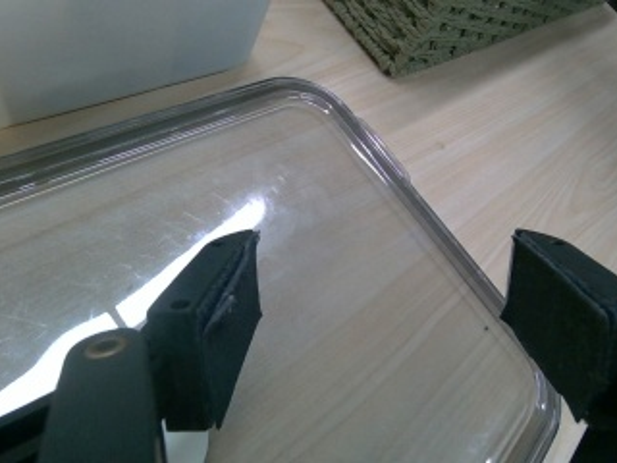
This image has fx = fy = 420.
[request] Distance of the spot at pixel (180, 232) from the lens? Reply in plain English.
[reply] Measured from the camera, the spot at pixel (180, 232) is 15.9 centimetres away.
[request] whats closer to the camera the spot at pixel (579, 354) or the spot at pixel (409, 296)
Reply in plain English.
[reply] Checking the spot at pixel (579, 354) against the spot at pixel (409, 296), the one with less depth is the spot at pixel (579, 354).
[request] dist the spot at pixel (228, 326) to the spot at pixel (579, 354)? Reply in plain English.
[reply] The spot at pixel (228, 326) and the spot at pixel (579, 354) sit about 6.4 centimetres from each other.
